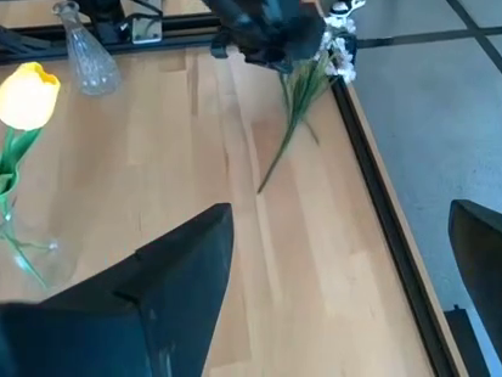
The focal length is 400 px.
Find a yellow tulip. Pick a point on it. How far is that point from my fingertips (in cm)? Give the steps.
Where the fingertips would meet: pixel (335, 222), depth ≈ 10.9 cm
Yellow tulip: pixel (27, 91), depth ≈ 25.6 cm
Ahead = object depth - fingertip depth = 25.6 - 10.9 = 14.7 cm
Right of the fingertips ≈ -18.6 cm
Down from the fingertips ≈ -6.0 cm
Straight-line distance = sqrt(ahead^2 + right^2 + down^2) = sqrt(14.7^2 + (-18.6)^2 + (-6.0)^2) = 24.5 cm
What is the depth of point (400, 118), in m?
1.759
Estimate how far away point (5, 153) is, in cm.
29.8
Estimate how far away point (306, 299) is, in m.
0.472
